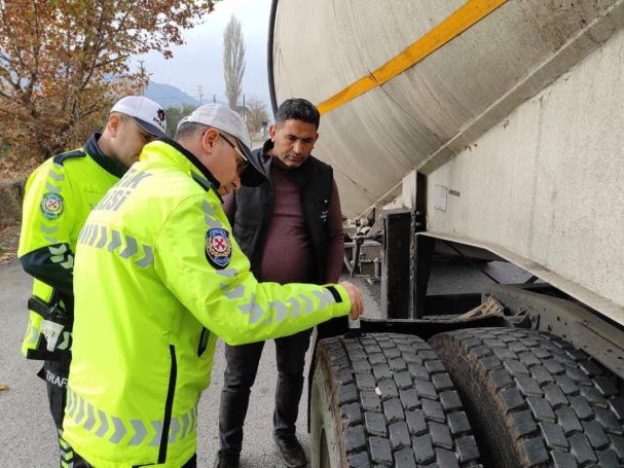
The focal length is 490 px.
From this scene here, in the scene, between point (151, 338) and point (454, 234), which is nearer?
point (151, 338)

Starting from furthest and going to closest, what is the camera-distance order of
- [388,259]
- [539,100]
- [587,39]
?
[388,259], [539,100], [587,39]

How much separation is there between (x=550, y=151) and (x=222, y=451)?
7.30ft

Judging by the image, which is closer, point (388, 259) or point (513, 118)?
point (513, 118)

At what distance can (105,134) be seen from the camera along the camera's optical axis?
2187mm

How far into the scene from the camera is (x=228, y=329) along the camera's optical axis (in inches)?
49.7

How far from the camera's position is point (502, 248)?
177 centimetres

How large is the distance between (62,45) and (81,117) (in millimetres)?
1384

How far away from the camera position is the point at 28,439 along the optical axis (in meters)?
3.11

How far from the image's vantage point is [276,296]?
4.47 feet

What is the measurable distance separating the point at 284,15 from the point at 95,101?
7641 mm

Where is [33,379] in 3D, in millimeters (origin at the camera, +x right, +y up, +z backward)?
(-2303, -1198, -3963)

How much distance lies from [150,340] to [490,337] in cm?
110

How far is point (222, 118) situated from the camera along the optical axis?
154 cm

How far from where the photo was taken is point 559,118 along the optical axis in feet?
4.73

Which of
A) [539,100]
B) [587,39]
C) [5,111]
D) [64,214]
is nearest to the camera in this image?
[587,39]

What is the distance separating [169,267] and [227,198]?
49.6 inches

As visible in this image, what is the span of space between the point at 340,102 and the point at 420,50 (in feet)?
3.37

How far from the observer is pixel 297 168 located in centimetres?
243

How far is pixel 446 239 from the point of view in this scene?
2206 mm

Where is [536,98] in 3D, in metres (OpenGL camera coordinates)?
(0.72, 0.43, -1.57)

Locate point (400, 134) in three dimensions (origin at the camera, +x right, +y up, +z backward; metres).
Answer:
(0.43, 0.49, -2.40)

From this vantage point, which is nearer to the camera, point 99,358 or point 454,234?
point 99,358
